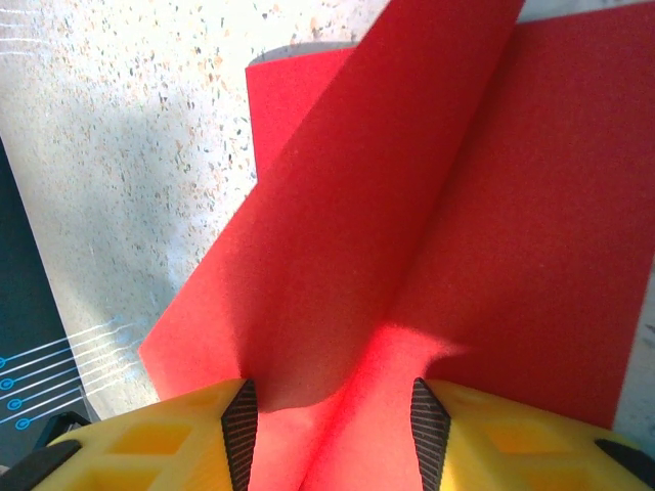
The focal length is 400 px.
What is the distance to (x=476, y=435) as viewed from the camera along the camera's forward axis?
6.3 centimetres

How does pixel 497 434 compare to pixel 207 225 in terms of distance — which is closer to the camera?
pixel 497 434

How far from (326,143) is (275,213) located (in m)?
0.018

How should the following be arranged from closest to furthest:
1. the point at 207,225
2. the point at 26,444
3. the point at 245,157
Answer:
the point at 245,157
the point at 207,225
the point at 26,444

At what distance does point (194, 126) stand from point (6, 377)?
0.662 m

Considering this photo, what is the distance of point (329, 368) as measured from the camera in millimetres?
97

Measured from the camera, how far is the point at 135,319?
0.889ft

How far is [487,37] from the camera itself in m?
0.061

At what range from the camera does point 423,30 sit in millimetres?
62

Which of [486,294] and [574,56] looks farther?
[486,294]

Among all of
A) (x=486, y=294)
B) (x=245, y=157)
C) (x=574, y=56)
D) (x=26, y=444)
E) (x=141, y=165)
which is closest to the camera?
(x=574, y=56)

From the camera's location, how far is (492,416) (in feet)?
0.227

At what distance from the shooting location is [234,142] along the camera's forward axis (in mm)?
123

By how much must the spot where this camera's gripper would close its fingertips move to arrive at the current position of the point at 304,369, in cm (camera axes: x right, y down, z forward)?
(-0.7, -0.6, 0.3)

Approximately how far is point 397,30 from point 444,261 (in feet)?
0.139

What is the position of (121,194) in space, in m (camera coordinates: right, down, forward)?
(-0.114, -0.030, 0.220)

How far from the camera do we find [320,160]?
73mm

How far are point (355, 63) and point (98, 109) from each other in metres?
0.193

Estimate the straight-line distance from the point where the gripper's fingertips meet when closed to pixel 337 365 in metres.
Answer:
0.008

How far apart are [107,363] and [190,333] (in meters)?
0.368

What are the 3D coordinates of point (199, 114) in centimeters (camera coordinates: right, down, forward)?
(-4.3, -4.5, 13.3)

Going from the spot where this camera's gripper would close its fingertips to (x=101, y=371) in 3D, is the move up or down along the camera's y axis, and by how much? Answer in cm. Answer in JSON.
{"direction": "down", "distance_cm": 10.5}

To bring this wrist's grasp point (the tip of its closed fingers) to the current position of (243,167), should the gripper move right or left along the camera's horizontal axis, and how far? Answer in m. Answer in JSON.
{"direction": "left", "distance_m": 0.028}

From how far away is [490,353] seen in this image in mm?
78

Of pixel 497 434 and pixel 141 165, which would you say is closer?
pixel 497 434

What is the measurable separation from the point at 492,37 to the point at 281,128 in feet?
0.187

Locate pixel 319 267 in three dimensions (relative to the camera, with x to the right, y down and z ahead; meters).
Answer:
(-0.002, 0.004, 0.083)
